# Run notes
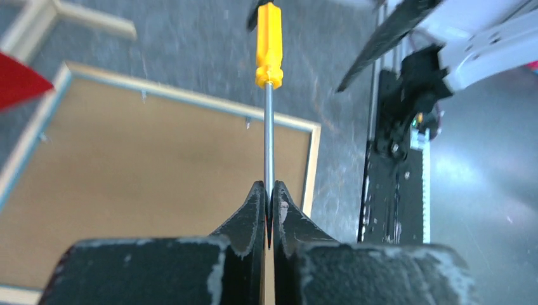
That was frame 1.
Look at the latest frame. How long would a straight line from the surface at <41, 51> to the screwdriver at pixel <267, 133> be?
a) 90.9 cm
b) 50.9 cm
b
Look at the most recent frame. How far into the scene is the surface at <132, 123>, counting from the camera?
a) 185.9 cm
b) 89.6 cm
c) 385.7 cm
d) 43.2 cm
d
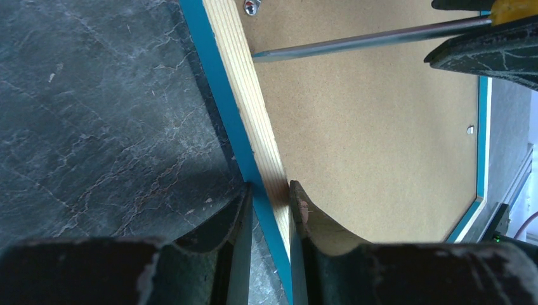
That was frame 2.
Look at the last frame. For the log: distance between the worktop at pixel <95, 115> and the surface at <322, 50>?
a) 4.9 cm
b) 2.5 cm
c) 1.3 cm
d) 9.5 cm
d
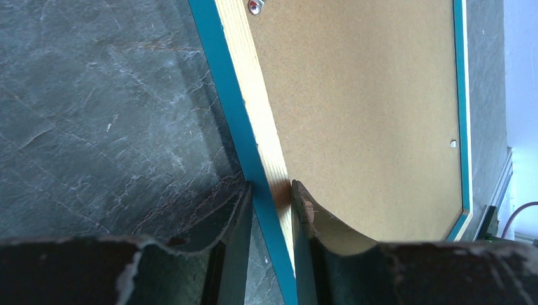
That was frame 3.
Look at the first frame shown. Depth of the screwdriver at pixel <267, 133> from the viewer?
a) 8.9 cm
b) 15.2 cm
b
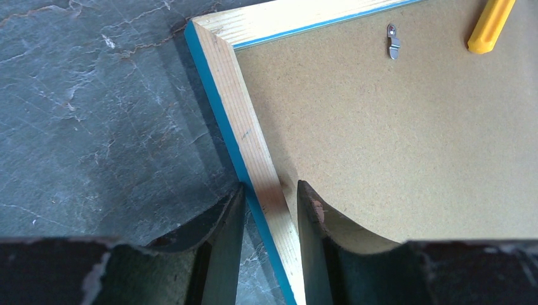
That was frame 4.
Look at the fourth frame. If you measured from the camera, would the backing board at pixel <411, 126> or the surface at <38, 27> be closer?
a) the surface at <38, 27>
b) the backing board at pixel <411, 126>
a
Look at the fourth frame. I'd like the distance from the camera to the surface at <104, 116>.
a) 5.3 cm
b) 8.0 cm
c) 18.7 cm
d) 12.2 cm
d
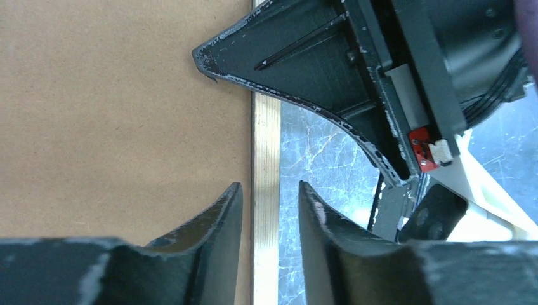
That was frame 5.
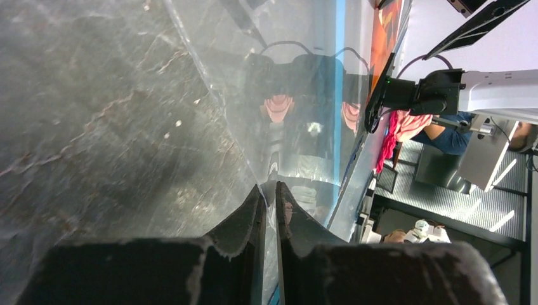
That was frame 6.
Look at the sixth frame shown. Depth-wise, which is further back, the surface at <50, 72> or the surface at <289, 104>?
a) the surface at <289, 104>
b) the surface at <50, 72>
a
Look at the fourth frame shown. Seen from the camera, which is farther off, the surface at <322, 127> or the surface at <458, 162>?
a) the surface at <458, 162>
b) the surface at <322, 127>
a
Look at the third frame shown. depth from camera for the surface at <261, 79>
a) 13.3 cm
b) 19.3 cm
a
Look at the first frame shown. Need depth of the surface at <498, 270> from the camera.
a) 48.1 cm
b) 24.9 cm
a
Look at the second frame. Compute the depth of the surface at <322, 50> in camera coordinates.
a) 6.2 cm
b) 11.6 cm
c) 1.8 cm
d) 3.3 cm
b
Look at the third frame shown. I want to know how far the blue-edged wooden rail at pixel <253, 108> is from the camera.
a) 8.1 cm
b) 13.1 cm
b
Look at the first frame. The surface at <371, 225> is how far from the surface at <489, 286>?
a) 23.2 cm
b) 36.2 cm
a
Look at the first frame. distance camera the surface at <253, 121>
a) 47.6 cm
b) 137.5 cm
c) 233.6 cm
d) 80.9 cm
a
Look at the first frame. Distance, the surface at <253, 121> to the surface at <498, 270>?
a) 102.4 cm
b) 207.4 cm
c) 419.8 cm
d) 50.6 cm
d
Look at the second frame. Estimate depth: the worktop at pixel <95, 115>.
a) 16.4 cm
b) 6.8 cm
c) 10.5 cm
c
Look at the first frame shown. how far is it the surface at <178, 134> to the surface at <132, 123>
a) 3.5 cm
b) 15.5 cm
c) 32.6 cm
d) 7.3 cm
d
